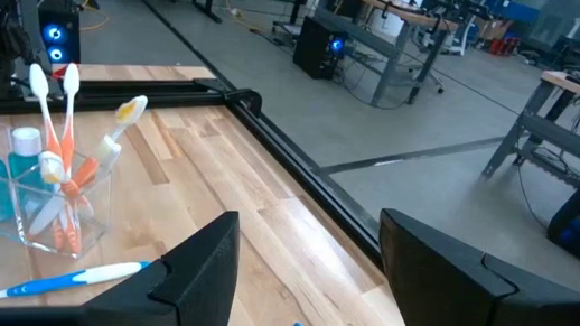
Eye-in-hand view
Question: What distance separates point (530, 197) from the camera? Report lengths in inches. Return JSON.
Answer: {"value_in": 106.9}

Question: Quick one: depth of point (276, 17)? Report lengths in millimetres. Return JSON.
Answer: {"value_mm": 5122}

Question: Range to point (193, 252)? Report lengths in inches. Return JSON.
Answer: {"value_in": 3.0}

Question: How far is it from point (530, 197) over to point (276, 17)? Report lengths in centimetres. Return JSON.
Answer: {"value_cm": 387.4}

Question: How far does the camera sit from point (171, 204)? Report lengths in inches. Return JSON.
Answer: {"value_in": 17.8}

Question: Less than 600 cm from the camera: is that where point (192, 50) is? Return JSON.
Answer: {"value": true}

